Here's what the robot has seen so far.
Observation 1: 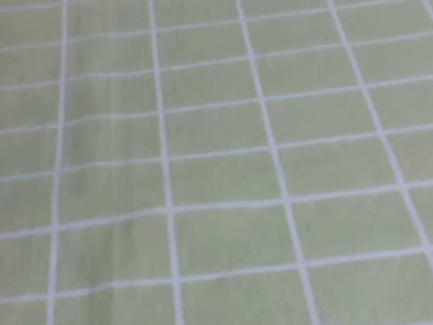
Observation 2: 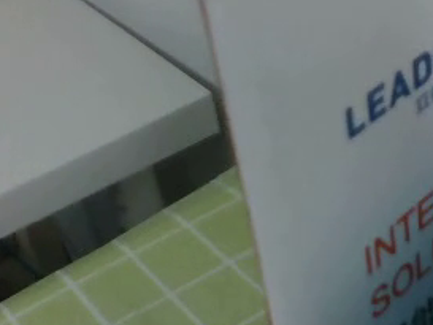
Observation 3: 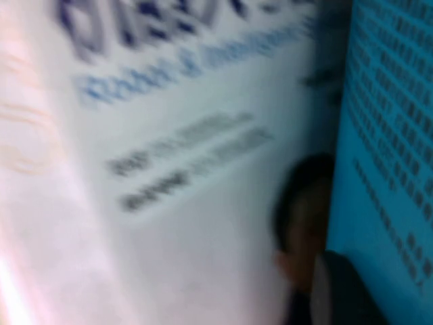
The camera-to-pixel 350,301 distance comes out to 3.3 inches.
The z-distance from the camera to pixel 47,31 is 3.8 inches.
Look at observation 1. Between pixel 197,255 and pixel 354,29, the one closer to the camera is pixel 197,255.
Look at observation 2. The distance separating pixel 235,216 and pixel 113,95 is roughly 6.6 inches.
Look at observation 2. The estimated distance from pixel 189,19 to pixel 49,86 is 4.4 inches.
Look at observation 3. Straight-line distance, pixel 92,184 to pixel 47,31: 1.5 inches.
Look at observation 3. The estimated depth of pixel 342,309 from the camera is 3.2 inches.
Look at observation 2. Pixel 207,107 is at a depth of 26.0 inches.
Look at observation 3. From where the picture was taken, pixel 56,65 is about 3.8 inches away.
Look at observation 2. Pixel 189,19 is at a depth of 26.8 inches.
